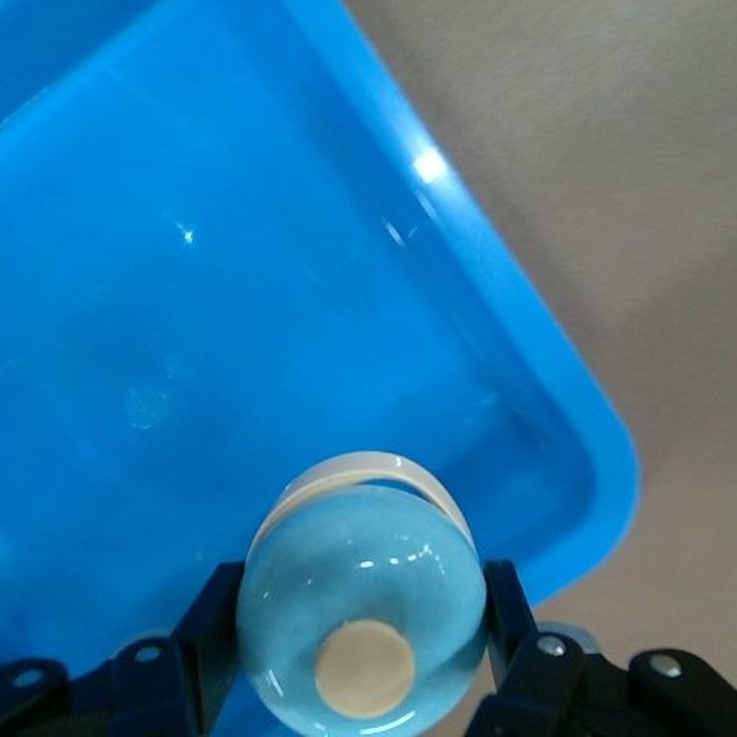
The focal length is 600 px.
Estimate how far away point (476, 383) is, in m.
0.218
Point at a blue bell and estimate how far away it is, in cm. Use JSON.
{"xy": [360, 603], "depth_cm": 11.7}
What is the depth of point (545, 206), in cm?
21.3
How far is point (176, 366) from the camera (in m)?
0.220
